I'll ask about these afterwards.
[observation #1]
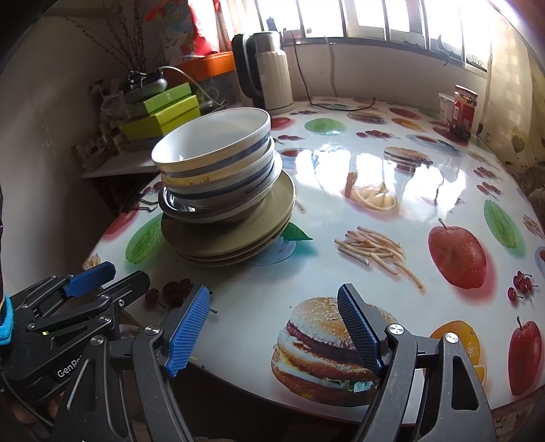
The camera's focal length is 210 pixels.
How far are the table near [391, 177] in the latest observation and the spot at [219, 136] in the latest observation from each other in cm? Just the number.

22.4

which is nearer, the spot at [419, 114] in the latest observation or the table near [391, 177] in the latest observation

table near [391, 177] in the latest observation

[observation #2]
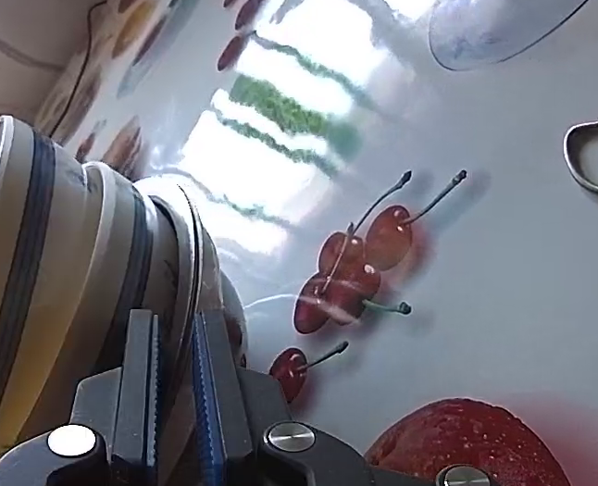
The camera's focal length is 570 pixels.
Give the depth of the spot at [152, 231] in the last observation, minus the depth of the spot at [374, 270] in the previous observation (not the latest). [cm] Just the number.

-3.2

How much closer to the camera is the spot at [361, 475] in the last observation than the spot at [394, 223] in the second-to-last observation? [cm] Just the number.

12.0

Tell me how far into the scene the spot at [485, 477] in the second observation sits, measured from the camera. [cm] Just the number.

7.5

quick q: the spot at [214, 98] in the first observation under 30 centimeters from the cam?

no

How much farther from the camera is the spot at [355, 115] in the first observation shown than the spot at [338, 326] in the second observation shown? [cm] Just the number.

26.4

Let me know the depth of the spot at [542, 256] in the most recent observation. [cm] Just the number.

12.1

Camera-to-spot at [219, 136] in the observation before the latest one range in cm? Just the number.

20.3

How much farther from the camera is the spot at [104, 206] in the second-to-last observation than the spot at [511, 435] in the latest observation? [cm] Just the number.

69.2

